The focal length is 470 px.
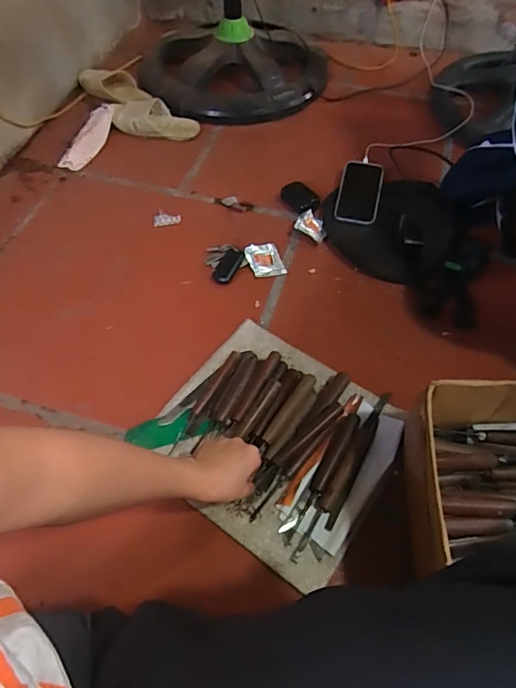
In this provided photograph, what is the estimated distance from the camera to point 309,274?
0.82 m

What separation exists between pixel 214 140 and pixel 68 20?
0.44m

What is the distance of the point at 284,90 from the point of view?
1.11 metres

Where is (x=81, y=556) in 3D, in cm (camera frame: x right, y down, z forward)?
(-21.0, 25.4, 56.1)

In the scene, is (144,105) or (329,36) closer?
(144,105)

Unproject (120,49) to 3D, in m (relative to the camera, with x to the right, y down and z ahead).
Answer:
(-0.354, -0.760, 1.213)

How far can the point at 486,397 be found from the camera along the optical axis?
1.824ft

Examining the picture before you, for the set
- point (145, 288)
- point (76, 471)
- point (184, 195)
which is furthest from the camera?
point (184, 195)

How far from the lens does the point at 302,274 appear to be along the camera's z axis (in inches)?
32.27

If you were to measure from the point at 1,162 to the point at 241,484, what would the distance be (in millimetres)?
855

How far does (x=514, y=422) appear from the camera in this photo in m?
0.59

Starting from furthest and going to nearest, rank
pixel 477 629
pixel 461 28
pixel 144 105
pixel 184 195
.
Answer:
pixel 461 28, pixel 144 105, pixel 184 195, pixel 477 629

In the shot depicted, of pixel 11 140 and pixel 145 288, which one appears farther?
pixel 11 140

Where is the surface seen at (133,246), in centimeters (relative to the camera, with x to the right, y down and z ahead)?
(-22.7, -17.7, 85.6)

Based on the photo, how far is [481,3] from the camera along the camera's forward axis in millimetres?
1303

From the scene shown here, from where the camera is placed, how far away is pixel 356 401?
2.203 ft

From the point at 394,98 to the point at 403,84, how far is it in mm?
72

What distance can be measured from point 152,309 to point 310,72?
2.569 feet

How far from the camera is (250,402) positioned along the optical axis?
0.65 metres

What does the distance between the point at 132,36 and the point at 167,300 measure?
0.90 meters

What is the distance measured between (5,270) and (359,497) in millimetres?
697

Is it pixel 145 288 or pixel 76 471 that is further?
pixel 145 288

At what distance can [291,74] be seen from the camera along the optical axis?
113.7 cm
